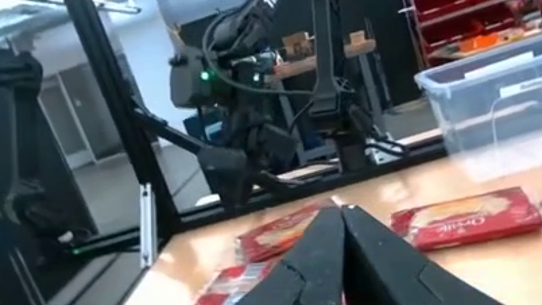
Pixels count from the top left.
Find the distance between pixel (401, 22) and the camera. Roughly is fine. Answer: approx. 4.3 m
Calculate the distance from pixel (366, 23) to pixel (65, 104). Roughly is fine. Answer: approx. 3.4 m
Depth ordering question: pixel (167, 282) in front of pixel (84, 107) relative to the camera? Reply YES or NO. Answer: YES
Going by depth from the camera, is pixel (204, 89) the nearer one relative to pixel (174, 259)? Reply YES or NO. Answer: YES
